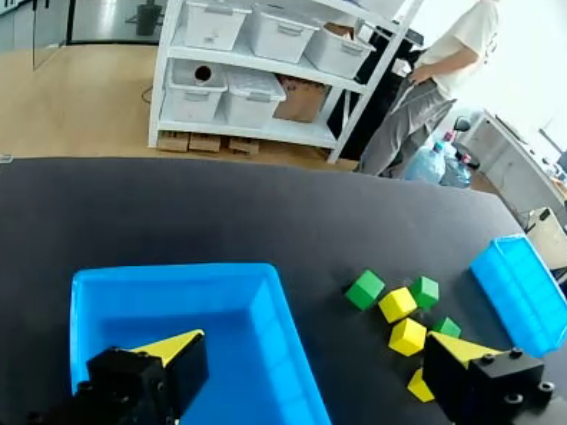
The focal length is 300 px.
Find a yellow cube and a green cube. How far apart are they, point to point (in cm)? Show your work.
Yellow cube: pixel (407, 341), depth ≈ 30.8 cm
Green cube: pixel (365, 288), depth ≈ 33.5 cm
Gap across the image ≈ 7.3 cm
Depth gap = 33.5 − 30.8 = 2.7 cm
Total distance = √(gap across the image² + depth gap²) = √(7.3² + 2.7²) = 7.8 cm
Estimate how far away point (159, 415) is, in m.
0.065
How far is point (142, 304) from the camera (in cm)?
22.3
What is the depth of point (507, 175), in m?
2.747
